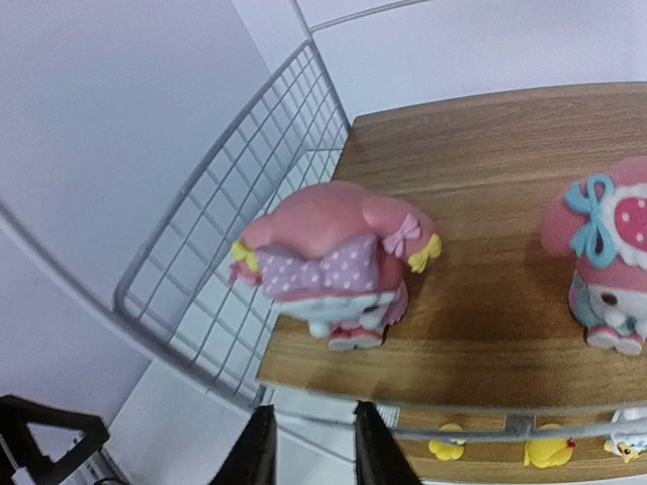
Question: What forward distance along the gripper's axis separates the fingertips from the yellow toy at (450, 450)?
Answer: Along where the gripper points, the separation between its tips and the yellow toy at (450, 450) is 70 mm.

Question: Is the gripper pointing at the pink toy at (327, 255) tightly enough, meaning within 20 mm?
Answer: No

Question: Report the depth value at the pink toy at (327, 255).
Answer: Measured from the camera, the pink toy at (327, 255) is 80 mm away.

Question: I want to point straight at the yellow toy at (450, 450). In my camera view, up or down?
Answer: To face the yellow toy at (450, 450) head-on, the arm should shift in its camera frame down.

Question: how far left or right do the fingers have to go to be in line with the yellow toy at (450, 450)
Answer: The TCP must translate sideways to align with the yellow toy at (450, 450), by 108 mm right.

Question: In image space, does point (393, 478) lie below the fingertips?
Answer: Yes.

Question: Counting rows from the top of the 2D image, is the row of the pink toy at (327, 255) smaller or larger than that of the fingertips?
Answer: The row number is smaller for the pink toy at (327, 255).

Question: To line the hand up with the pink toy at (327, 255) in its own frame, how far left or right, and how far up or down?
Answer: The sideways and vertical offset from the gripper's axis to the pink toy at (327, 255) is 3 mm right and 50 mm up.

